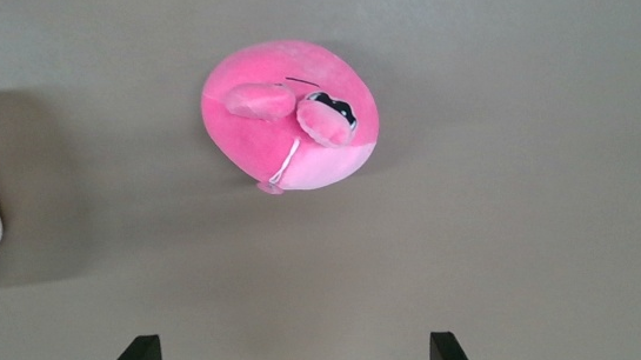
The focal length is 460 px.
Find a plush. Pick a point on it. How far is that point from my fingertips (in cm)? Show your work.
Where the fingertips would meet: pixel (296, 341), depth ≈ 16.4 cm
Plush: pixel (291, 114), depth ≈ 41.1 cm
Forward = object depth - fingertip depth = 41.1 - 16.4 = 24.7 cm
Right of the fingertips ≈ -2.1 cm
Down from the fingertips ≈ -11.5 cm
Total distance = sqrt(forward^2 + right^2 + down^2) = sqrt(24.7^2 + (-2.1)^2 + (-11.5)^2) = 27.3 cm
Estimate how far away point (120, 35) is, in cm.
53.2
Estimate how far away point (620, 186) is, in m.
0.583
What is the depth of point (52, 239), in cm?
59.9
